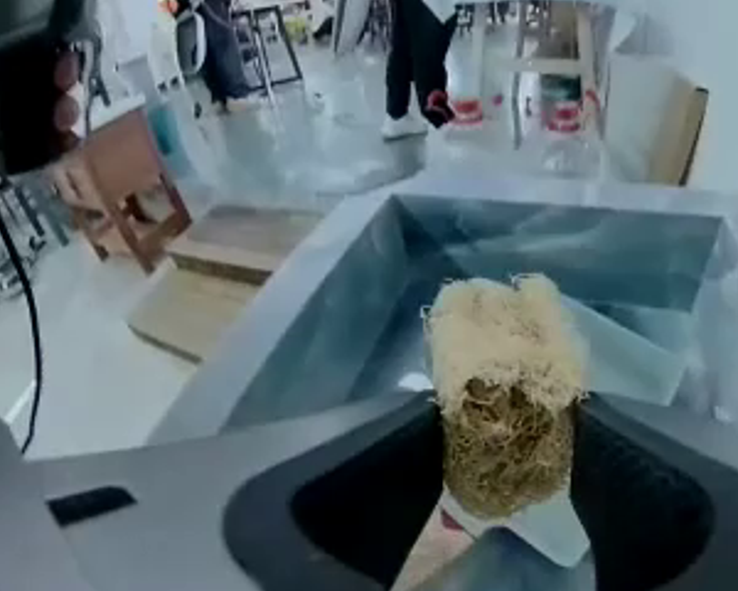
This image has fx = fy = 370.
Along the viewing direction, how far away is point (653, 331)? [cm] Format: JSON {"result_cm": 31.5}
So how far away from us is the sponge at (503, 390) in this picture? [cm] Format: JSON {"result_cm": 10.2}
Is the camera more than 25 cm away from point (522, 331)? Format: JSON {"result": false}
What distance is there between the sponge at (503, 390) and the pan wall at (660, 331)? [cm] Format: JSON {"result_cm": 33.5}
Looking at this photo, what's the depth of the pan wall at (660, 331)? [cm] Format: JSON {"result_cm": 31.1}
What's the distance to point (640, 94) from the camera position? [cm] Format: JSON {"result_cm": 74.2}
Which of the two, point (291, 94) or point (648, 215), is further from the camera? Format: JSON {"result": "point (291, 94)"}
